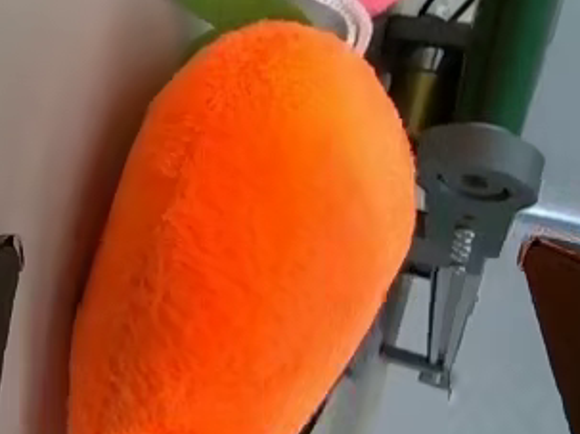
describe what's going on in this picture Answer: a fuzzy orange plush object fills much of the view, with something green and a loop of pale cord at its top. to its right is a grey mechanical part with a round end and a spring, next to a dark green tube. dark gripper tips poke in at the left and right edges, and the background is pale beige and grey.
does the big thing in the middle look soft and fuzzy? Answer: yes, it looks plush
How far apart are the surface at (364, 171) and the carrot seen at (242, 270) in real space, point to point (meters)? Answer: 0.023 m
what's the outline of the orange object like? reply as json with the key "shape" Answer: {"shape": "elongated, with a rounded top"}
